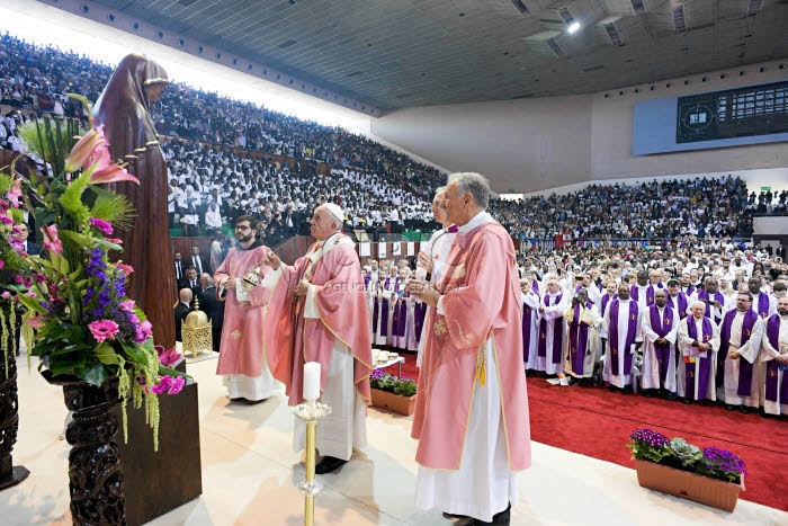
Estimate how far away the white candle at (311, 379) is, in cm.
157.2
